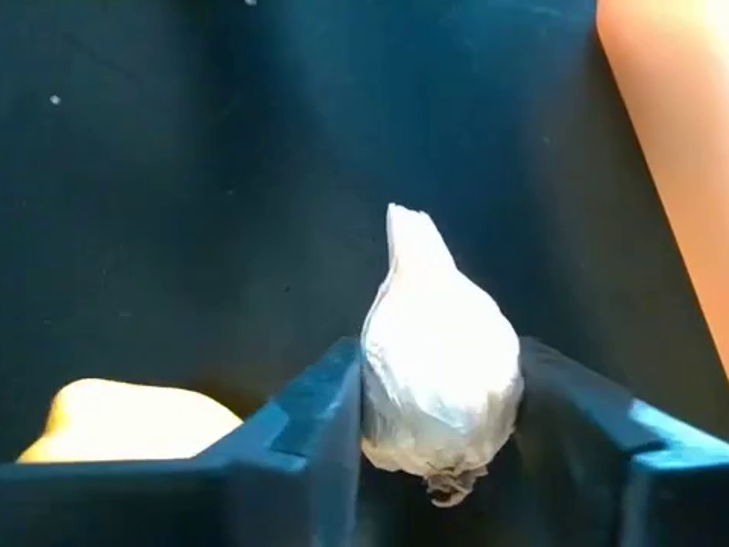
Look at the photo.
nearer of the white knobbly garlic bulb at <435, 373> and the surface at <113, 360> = white knobbly garlic bulb at <435, 373>
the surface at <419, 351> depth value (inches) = 4
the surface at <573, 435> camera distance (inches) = 3
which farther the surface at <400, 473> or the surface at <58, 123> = surface at <58, 123>
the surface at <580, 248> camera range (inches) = 5
